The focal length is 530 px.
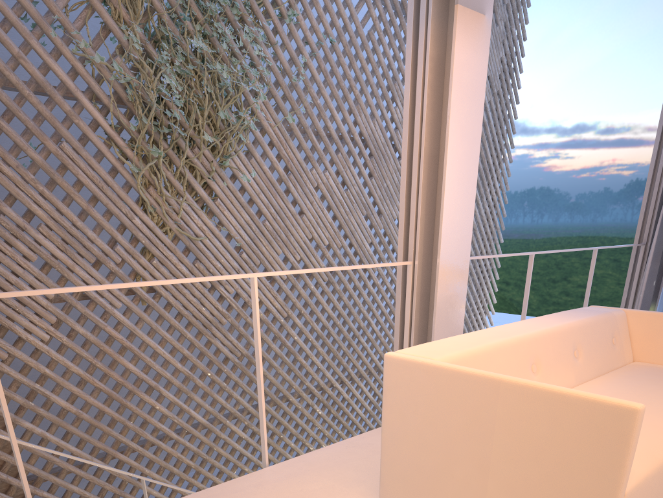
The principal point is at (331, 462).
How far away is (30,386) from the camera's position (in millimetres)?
2249

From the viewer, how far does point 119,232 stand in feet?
7.93

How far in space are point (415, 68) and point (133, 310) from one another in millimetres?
1622

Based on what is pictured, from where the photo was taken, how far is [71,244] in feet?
7.30

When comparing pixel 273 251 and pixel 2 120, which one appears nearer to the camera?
pixel 2 120

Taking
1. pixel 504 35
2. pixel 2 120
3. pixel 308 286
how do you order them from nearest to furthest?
pixel 2 120 → pixel 308 286 → pixel 504 35

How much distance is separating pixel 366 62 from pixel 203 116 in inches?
56.2

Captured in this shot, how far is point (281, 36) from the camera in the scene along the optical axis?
8.94ft

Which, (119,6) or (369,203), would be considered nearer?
(119,6)

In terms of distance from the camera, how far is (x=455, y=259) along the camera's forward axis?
1.56 metres

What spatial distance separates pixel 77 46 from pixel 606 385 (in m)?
2.39

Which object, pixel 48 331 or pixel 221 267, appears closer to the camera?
pixel 48 331

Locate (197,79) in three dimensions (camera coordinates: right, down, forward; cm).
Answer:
(-62, -178, 247)

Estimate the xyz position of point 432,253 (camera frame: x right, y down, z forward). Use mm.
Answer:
(305, -630, 1603)

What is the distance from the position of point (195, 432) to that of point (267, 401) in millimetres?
699

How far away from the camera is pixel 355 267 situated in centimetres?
143

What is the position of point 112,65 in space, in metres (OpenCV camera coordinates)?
(-0.91, -1.65, 2.22)

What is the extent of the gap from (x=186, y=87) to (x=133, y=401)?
2.32 metres

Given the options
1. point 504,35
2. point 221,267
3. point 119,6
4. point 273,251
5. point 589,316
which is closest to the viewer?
point 589,316

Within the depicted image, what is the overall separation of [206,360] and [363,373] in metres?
1.39

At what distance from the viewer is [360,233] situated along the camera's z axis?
11.7 feet

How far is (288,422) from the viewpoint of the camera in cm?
362

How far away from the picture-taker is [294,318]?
10.8 feet
